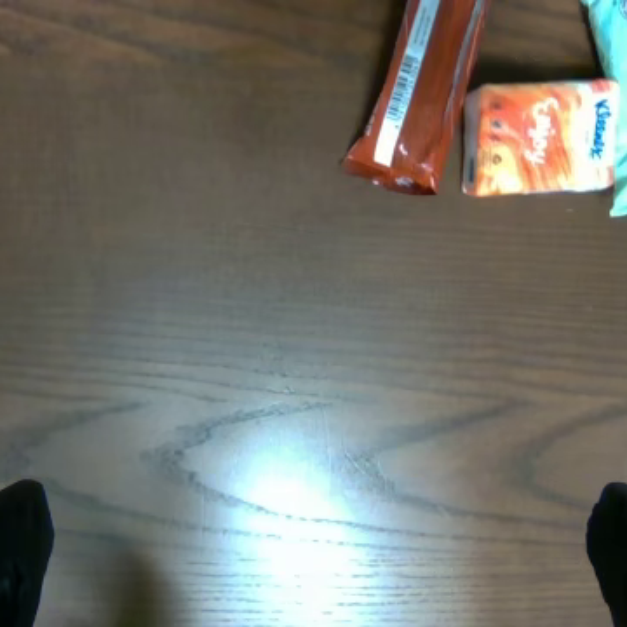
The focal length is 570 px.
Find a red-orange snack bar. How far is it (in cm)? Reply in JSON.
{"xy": [396, 155], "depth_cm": 28.5}
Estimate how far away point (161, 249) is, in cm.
30.4
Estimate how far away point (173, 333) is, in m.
0.31
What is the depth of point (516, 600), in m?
0.35
